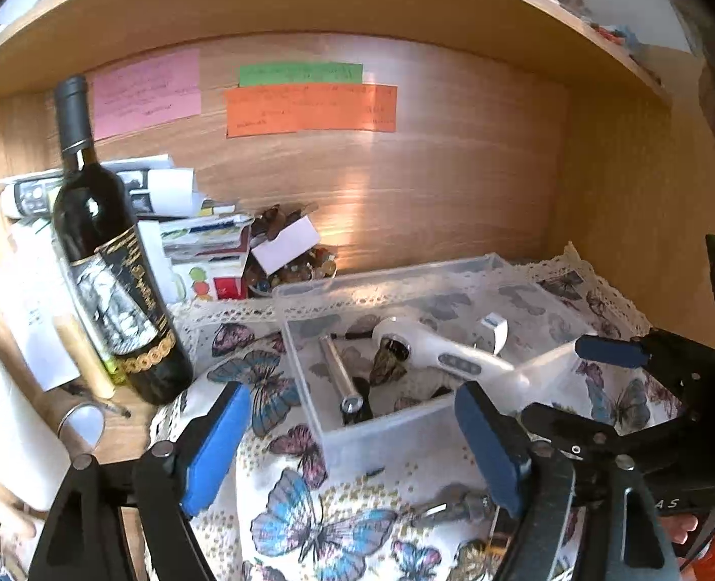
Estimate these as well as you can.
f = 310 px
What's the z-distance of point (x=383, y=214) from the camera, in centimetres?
41.4

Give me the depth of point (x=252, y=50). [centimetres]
25.5

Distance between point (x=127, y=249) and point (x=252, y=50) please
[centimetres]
25.5

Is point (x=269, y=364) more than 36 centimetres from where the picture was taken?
no

